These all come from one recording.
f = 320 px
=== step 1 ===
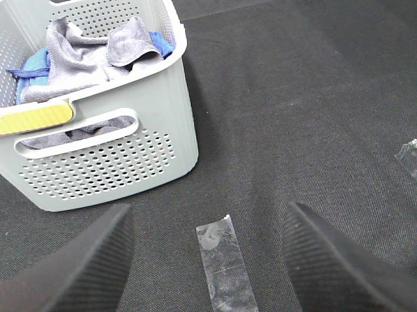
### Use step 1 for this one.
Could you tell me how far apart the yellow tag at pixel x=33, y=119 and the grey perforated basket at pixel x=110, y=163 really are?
The grey perforated basket at pixel x=110, y=163 lies at a distance from the yellow tag at pixel x=33, y=119 of about 4.0 inches.

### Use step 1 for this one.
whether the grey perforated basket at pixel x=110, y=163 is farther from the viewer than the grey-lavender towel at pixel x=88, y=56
No

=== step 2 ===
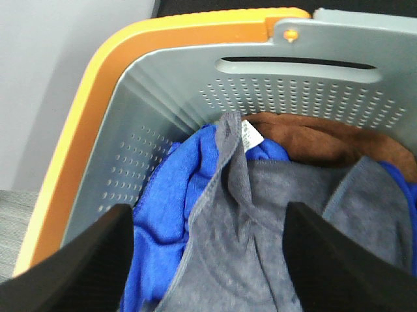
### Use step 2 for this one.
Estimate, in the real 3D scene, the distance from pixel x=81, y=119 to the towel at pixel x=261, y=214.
The distance separating pixel x=81, y=119 and the towel at pixel x=261, y=214 is roughly 5.7 inches.

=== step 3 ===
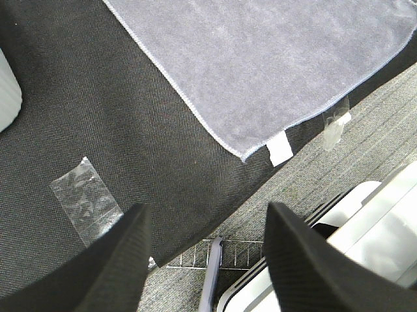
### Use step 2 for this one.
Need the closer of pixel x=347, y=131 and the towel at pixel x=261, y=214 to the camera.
Between the towel at pixel x=261, y=214 and pixel x=347, y=131, the nearer to the camera turns out to be the towel at pixel x=261, y=214.

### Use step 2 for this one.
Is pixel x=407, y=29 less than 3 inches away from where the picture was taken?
No

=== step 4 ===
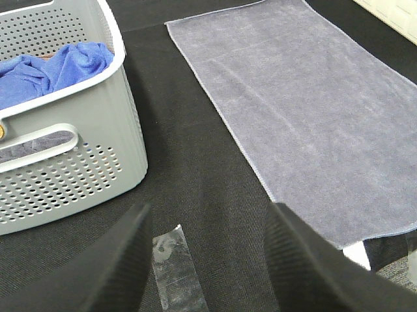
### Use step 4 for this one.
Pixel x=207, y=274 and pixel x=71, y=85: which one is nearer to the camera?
Between pixel x=207, y=274 and pixel x=71, y=85, the one that comes first in depth is pixel x=207, y=274.

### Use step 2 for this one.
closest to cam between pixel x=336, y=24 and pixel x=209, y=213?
For pixel x=336, y=24 versus pixel x=209, y=213, closer to the camera is pixel x=336, y=24.

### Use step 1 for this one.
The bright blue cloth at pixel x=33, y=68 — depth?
The distance between the lens and the bright blue cloth at pixel x=33, y=68 is 19.7 inches.

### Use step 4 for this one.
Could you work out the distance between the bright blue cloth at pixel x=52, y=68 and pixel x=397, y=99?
The bright blue cloth at pixel x=52, y=68 and pixel x=397, y=99 sit about 21.1 inches from each other.

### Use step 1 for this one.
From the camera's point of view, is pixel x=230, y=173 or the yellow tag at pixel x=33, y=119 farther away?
Measured from the camera, the farther of the yellow tag at pixel x=33, y=119 and pixel x=230, y=173 is pixel x=230, y=173.

